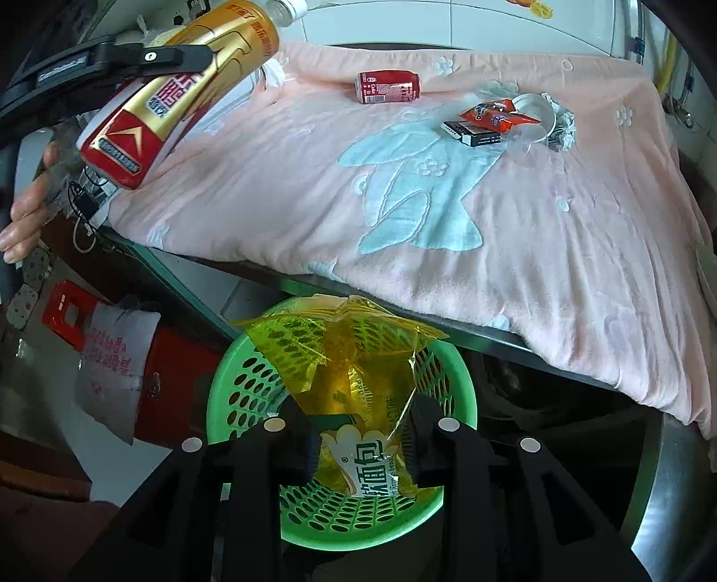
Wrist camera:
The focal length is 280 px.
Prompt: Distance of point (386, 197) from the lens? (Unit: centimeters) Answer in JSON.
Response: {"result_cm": 27.4}

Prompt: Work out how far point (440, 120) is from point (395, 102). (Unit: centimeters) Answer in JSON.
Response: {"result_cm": 10.9}

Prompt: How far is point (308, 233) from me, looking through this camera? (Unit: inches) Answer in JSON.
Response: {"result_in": 9.7}

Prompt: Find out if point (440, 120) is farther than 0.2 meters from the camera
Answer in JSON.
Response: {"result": true}

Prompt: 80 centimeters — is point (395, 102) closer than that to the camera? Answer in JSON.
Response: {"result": true}

